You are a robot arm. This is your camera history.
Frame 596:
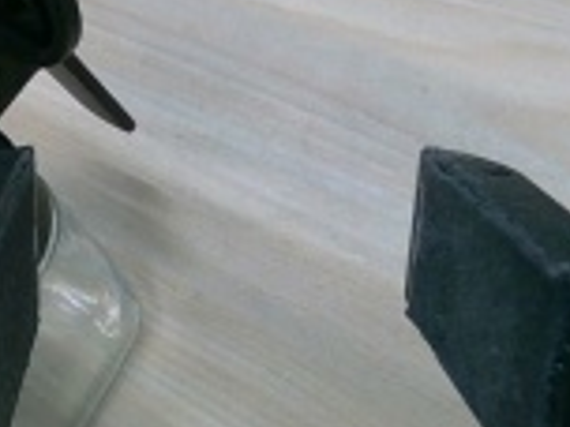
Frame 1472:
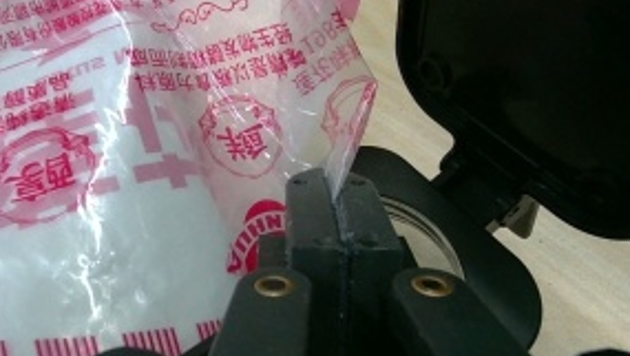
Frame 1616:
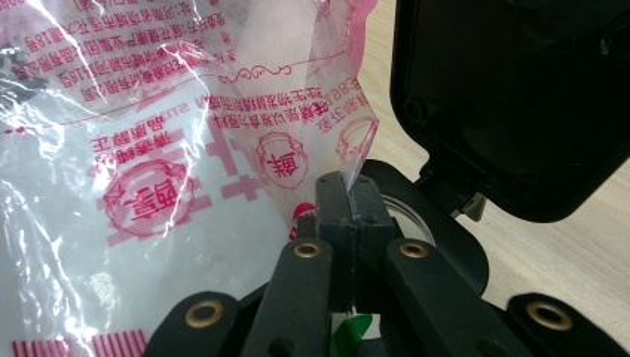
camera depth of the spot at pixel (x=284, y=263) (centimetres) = 7
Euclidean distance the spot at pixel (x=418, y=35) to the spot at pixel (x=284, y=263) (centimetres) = 8
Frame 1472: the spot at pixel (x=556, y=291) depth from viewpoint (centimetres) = 19
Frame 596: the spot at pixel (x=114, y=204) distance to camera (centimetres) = 22
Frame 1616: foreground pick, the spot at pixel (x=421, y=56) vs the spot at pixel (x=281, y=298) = spot at pixel (x=281, y=298)
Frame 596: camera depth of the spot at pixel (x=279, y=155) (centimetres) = 22
